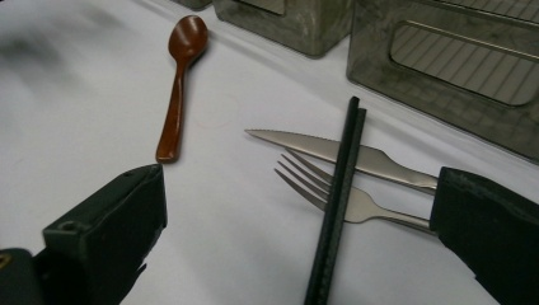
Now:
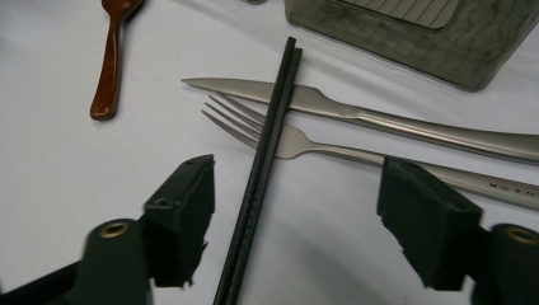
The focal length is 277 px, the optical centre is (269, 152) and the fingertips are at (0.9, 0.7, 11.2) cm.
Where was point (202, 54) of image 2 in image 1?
[264, 104]
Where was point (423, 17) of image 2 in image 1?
[501, 91]
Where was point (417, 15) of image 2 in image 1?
[494, 89]
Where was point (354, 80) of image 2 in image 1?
[419, 145]
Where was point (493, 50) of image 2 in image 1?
out of view
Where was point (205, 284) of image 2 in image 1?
out of view
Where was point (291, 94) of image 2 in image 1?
[357, 155]
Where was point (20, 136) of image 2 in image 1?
[87, 172]
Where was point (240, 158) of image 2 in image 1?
[306, 217]
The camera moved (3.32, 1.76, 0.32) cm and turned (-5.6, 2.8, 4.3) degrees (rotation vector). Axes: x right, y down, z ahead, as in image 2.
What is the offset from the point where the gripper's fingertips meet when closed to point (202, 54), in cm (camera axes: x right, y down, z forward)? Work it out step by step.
Same point in image 1: (264, 104)
Lens distortion: small
Without the rotation = (264, 104) rotated by (5.6, -2.8, -4.3) degrees = (245, 76)
Parallax in x = 245 - 202 = 43 px
Pixels from centre = 245 - 269 = -24 px
Depth = (focal length * move right - pixels from centre * move ahead) / parallax = (277 * 3.32 - (-24) * 0.32) / 43 = (919.64 - (-7.68)) / 43 = 927.32 / 43 = 21.6 cm
Right of the camera = (x - centre x) * depth / focal length = (202 - 269) * 21.6 / 277 = -5.2 cm
Down from the camera = (y - centre y) * depth / focal length = (54 - 152) * 21.6 / 277 = -7.6 cm
Offset = (right, down, depth) - fingertips = (-5.2, -7.6, 21.6) - (0.9, 0.7, 11.2) = (-6.1, -8.3, 10.4) cm
Is that point where the fingertips would close? no
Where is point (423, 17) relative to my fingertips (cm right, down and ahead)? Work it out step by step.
Same point in image 1: (501, 91)
Lens distortion: small
Without the rotation = (501, 91) rotated by (5.6, -2.8, -4.3) degrees = (479, 48)
Parallax in x = 479 - 423 = 56 px
Pixels from centre = 479 - 269 = 210 px
Depth = (focal length * move right - pixels from centre * move ahead) / parallax = (277 * 3.32 - 210 * 0.32) / 56 = (919.64 - 67.2) / 56 = 852.44 / 56 = 15.2 cm
Right of the camera ≈ 8.6 cm
Down from the camera ≈ -7.5 cm
Offset = (right, down, depth) - fingertips = (8.6, -7.5, 15.2) - (0.9, 0.7, 11.2) = (7.7, -8.2, 4.0) cm
Is that point where the fingertips would close? no
